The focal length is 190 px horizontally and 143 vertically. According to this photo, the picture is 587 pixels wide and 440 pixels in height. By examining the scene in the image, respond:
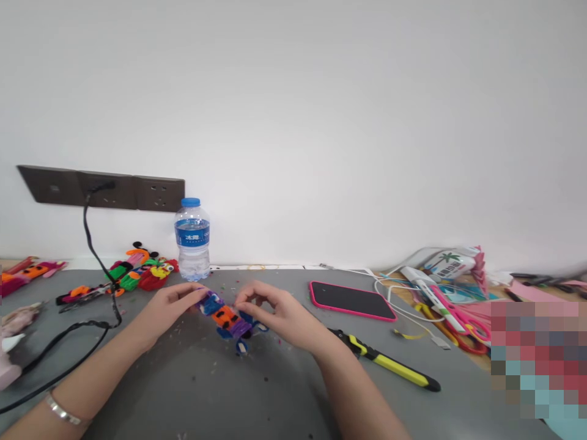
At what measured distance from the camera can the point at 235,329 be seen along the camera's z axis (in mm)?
229

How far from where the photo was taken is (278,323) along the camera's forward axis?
0.237m

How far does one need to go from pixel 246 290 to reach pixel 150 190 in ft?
0.861

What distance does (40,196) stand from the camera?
0.206 m

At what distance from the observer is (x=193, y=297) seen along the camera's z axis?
22.6cm

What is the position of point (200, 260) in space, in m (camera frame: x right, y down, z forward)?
(-0.180, 0.107, 0.339)

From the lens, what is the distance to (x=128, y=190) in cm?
25.5

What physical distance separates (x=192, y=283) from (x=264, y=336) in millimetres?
160

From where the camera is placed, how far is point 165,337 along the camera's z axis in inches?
9.44

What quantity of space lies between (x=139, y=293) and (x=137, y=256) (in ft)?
0.329

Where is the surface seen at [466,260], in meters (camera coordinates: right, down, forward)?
(0.382, 0.126, 0.597)

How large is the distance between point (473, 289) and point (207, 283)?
2.214 ft

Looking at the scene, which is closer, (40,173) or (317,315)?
(40,173)

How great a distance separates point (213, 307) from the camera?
231 mm

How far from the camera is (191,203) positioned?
0.937ft

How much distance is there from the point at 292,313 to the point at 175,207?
0.932 feet

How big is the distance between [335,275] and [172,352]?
39.5 cm

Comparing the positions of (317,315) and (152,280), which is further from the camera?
(317,315)

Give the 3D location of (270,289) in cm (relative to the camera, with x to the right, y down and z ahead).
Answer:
(-3.3, 12.5, 26.2)

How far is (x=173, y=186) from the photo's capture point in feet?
0.906
